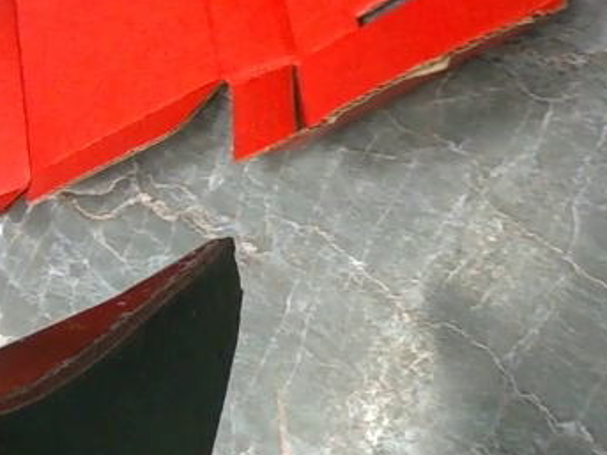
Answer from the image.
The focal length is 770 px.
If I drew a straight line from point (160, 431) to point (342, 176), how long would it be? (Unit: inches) Approximately 4.3 inches.
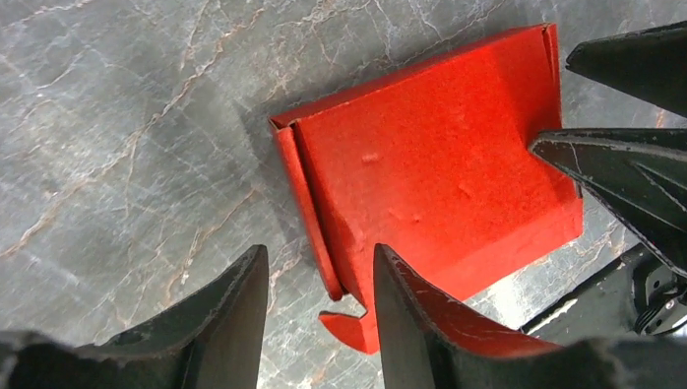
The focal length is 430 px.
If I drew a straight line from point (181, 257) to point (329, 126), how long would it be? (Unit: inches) Approximately 3.3 inches.
